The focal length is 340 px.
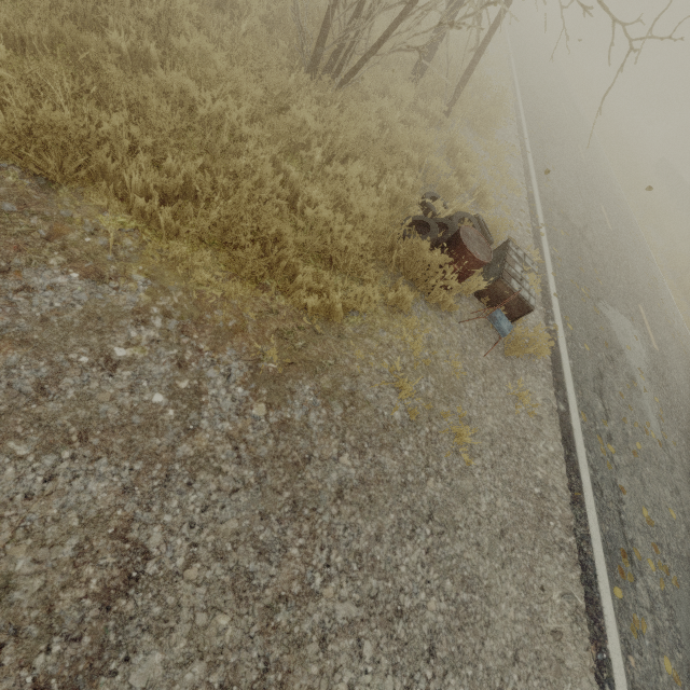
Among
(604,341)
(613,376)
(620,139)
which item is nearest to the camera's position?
(613,376)

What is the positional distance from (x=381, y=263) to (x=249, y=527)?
354 centimetres

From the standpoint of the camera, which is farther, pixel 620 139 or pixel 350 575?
pixel 620 139

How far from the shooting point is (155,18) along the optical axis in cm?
417

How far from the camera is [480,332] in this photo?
5.19m

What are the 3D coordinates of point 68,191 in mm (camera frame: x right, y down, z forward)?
(-2495, -1386, 3113)

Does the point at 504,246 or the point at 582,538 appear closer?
the point at 582,538

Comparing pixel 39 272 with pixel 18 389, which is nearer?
pixel 18 389

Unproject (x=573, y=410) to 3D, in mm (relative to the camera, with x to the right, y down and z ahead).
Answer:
(3485, 997, 5273)

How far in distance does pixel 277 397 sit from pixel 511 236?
6559 millimetres

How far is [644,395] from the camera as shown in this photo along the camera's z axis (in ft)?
21.8

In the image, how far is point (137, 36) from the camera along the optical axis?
414 centimetres

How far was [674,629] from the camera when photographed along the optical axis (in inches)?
163

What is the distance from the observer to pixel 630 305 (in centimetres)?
866

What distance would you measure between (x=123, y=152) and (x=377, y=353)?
11.0ft

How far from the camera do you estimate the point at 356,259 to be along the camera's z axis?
4.20 meters

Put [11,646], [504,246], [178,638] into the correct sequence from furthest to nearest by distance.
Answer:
[504,246] → [178,638] → [11,646]

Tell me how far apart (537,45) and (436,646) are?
33578 mm

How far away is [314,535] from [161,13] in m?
6.22

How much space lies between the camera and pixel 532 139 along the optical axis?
452 inches

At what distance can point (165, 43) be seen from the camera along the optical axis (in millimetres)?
4527
